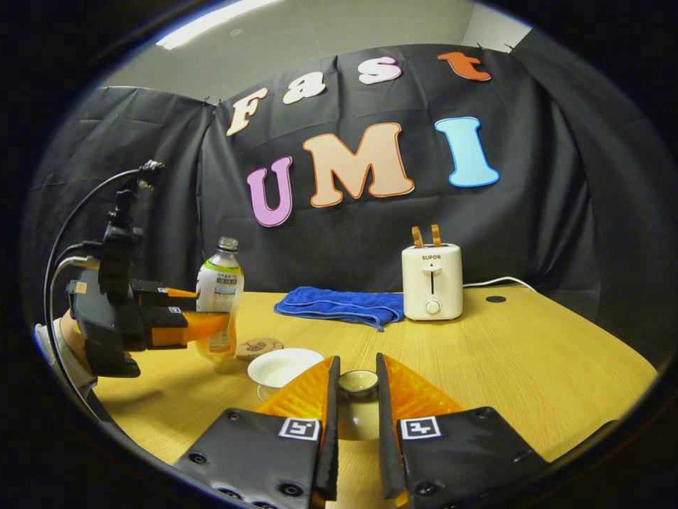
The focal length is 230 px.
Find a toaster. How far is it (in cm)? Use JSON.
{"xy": [431, 281], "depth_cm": 42.1}
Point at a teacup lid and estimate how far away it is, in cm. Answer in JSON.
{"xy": [358, 382], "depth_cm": 11.7}
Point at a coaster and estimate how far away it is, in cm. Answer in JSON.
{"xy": [258, 348], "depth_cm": 34.0}
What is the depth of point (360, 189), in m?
0.765
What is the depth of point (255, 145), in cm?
91.8
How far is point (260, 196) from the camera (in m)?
0.911
